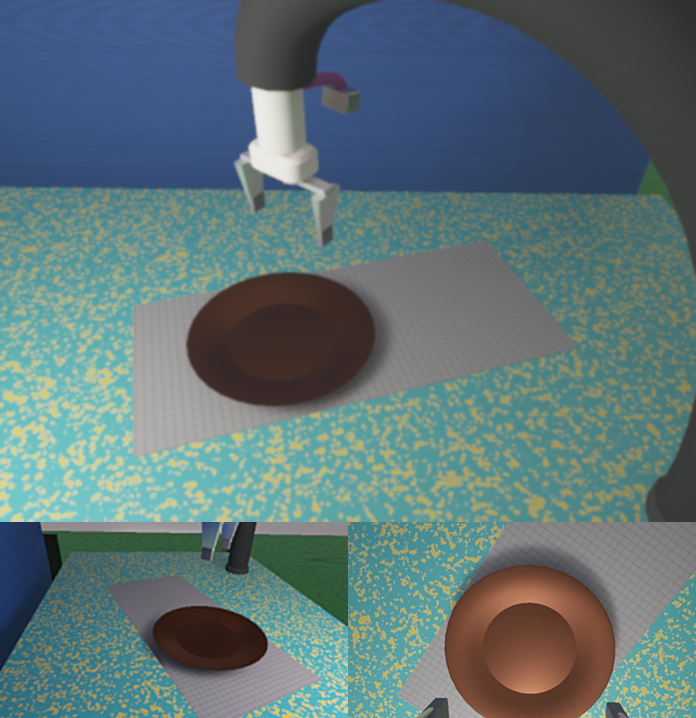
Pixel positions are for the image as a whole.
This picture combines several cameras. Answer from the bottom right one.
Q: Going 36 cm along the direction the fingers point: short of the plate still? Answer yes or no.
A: no
